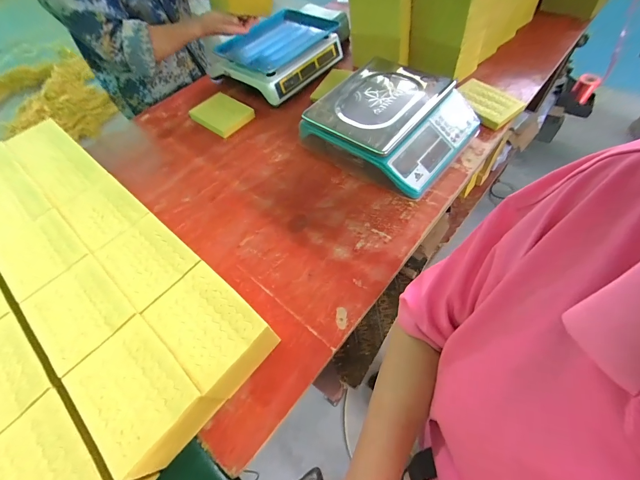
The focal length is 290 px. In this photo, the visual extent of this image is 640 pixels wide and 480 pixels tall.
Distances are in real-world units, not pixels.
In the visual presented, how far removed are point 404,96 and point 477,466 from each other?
668 millimetres

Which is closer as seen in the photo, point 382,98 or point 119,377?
point 119,377

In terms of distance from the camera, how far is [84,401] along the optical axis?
37.1 centimetres

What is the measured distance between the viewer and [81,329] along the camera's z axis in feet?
1.379

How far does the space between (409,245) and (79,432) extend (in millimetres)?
565

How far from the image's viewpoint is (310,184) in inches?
26.97

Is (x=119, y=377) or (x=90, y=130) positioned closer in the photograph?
(x=119, y=377)

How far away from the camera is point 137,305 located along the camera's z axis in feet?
1.434

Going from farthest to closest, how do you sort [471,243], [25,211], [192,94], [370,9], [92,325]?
[192,94], [370,9], [25,211], [92,325], [471,243]

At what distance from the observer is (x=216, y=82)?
87.1cm

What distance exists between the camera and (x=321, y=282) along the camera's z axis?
54.7 centimetres

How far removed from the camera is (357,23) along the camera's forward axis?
0.845 meters

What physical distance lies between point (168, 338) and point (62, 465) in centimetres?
16.7

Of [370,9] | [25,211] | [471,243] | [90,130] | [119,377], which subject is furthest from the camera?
[90,130]

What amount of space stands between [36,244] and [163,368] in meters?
0.349

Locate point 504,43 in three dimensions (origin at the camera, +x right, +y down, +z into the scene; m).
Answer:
(0.617, -0.657, 0.972)

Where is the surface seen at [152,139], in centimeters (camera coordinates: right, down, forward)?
(-45.7, -27.5, 79.5)

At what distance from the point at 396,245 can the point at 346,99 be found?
35.7 cm

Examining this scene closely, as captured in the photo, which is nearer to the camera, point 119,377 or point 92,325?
point 119,377

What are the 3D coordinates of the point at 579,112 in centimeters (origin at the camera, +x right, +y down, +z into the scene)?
(166.5, -81.9, 186.4)

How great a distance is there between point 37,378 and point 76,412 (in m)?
0.081

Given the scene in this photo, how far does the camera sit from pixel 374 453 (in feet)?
1.021

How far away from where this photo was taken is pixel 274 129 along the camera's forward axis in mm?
788
